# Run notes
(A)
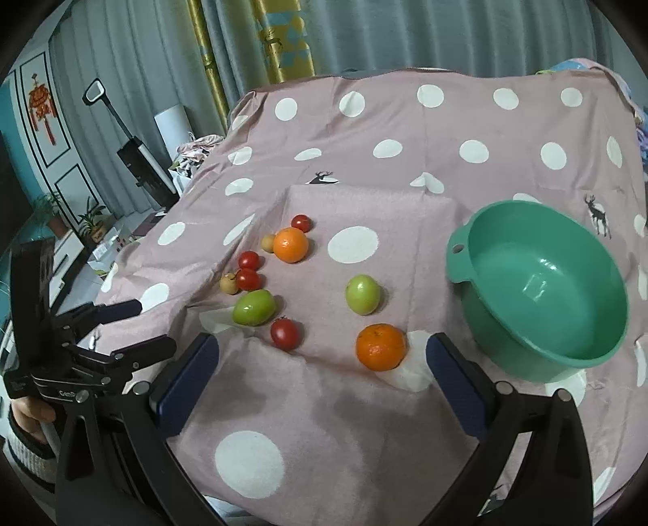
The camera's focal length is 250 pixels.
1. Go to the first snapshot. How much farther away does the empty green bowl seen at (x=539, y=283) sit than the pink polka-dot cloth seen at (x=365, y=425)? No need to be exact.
Estimated 6 centimetres.
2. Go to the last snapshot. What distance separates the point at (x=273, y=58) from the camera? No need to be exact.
I'd estimate 75 centimetres.
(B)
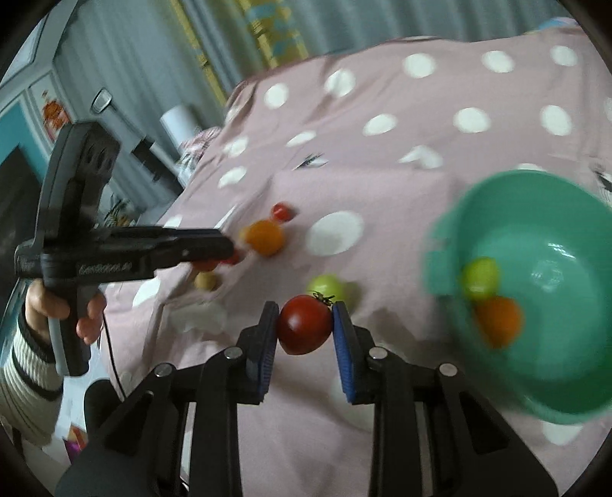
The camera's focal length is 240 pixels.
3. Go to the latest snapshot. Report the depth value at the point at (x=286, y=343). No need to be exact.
11 centimetres.
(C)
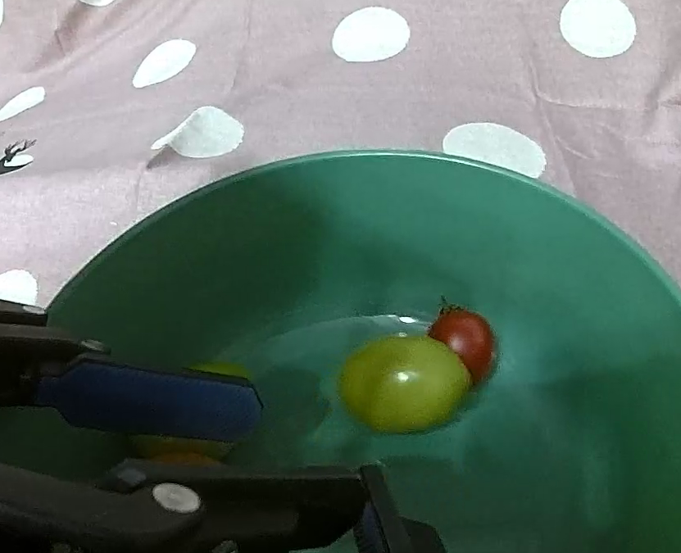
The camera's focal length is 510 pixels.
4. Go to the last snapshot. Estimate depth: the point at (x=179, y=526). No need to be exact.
Estimated at 6 centimetres.
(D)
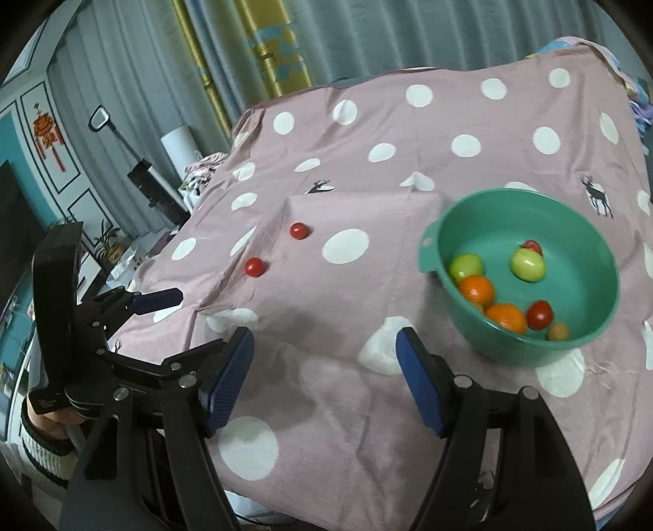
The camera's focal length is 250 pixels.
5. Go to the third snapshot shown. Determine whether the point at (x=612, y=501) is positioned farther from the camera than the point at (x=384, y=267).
no
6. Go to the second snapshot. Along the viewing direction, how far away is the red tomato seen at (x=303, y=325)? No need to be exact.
Approximately 11 centimetres.
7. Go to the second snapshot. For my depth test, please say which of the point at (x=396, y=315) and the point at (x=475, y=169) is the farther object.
The farther one is the point at (x=475, y=169).
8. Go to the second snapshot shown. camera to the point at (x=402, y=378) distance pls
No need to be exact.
Maybe 6 centimetres.
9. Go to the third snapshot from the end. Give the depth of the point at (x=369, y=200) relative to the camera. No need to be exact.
Its depth is about 29 centimetres.
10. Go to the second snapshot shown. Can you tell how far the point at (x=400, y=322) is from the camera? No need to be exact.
16 centimetres, roughly.
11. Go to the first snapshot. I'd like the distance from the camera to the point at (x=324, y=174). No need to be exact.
50 centimetres, roughly.
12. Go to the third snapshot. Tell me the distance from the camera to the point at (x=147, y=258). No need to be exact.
Its depth is about 17 centimetres.
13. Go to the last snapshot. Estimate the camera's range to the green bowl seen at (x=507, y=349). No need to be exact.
14 centimetres or so.
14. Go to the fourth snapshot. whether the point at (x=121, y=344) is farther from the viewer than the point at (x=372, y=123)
no
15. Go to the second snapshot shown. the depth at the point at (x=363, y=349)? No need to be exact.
Estimated at 8 centimetres.
